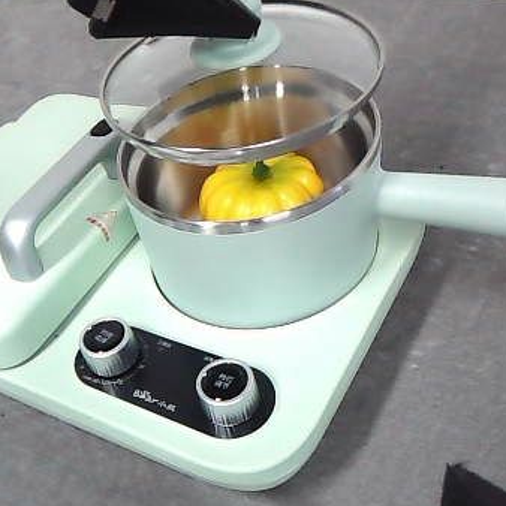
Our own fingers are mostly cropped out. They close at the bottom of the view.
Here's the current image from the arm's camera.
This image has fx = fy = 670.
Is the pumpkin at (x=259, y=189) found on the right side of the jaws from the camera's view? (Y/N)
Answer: Y
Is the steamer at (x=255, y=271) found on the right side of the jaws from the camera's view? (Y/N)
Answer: Y
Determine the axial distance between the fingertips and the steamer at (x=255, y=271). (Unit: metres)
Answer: About 0.261 metres.
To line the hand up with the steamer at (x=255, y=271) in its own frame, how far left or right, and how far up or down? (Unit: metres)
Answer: Move the gripper 0.035 metres to the right and 0.035 metres down.
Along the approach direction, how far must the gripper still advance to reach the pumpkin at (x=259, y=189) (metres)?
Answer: The pumpkin at (x=259, y=189): 0.328 metres.
